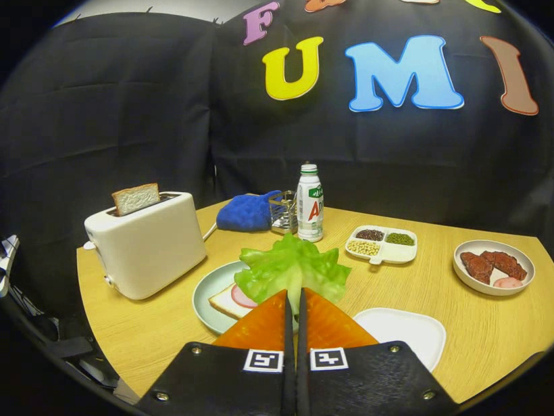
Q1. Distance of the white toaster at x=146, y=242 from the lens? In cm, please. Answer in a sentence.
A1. The depth of the white toaster at x=146, y=242 is 32.5 cm.

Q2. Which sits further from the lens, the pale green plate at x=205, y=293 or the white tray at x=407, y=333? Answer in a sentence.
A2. Of the white tray at x=407, y=333 and the pale green plate at x=205, y=293, the more remote from the camera is the pale green plate.

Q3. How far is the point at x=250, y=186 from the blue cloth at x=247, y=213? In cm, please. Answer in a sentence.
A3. Measured point to point, the point at x=250, y=186 and the blue cloth at x=247, y=213 are 45.4 cm apart.

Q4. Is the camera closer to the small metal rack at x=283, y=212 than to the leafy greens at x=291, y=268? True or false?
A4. false

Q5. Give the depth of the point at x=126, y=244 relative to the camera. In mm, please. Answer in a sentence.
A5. The point at x=126, y=244 sits 291 mm from the camera.

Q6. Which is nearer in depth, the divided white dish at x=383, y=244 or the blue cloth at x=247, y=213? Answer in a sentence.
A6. Weighing the divided white dish at x=383, y=244 against the blue cloth at x=247, y=213 for camera distance, the nearer is the divided white dish.

